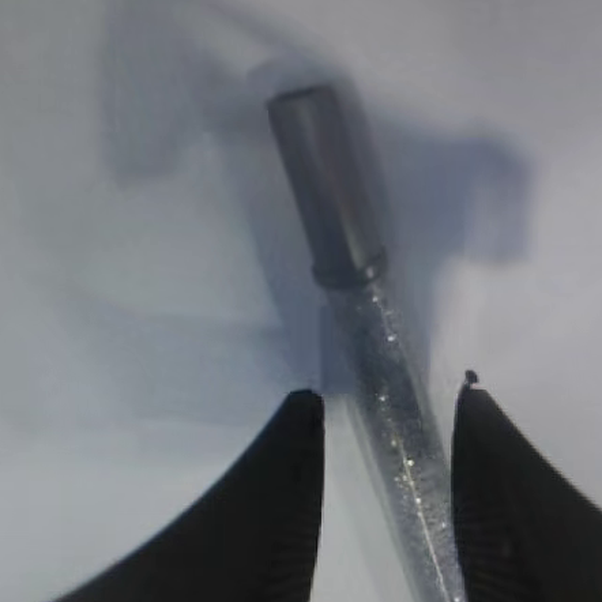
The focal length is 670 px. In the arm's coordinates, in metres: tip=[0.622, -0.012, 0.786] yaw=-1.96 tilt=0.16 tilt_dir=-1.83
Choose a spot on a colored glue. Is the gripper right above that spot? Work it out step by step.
Colored glue: pixel (377, 367)
Going straight down, the gripper lands at: (381, 406)
Error right in the picture ~ 0.000 m
Error up in the picture ~ 0.009 m
Picture right, in the arm's axes = (cos(yaw), sin(yaw)) = (cos(-1.96), sin(-1.96)) = (-0.379, -0.925)
Picture up, in the arm's axes = (-sin(yaw), cos(yaw)) = (0.925, -0.379)
Move = error right * picture right + error up * picture up = 0.000 * (-0.379, -0.925) + 0.009 * (0.925, -0.379) = (0.008, -0.003) m
Goal = tip + move = (0.622, -0.012) + (0.008, -0.003) = (0.630, -0.015) m
Length of the move = sqrt(0.008**2 + (-0.003)**2) = 0.009 m
Lined up (within 0.02 m)? 0.009 < 0.02, so yes
